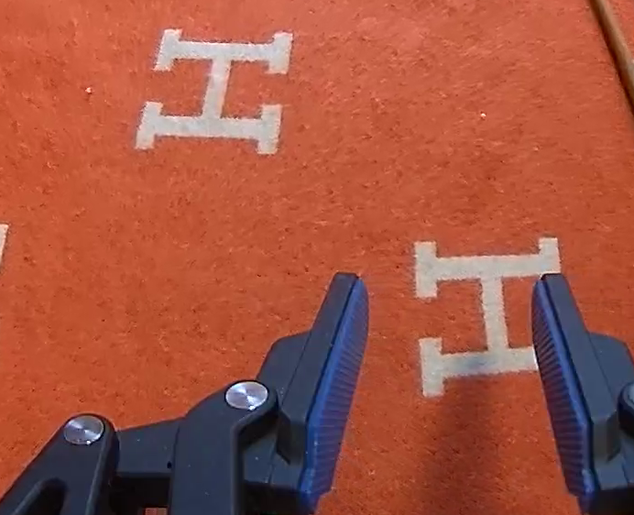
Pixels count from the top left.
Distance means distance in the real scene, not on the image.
(1) So how far is the point at 608,305 from the point at 485,227?
Solution: 4.7 cm
(2) Could you figure out which of the point at 260,487 and the point at 34,286 is farther away?
Solution: the point at 34,286
(3) What distance separates the point at 608,305 from the camera?
Solution: 15.8 cm
(4) Check whether the distance from the camera to the point at 60,92 exceeds 40 cm. (Y/N)
Solution: N
(5) what depth is the point at 486,268 at
Solution: 16.1 cm
(6) Straight-line distance, the point at 486,268 to the point at 60,92?
Solution: 14.9 cm
(7) What's the camera depth reading for the point at 485,227?
Solution: 16.4 cm
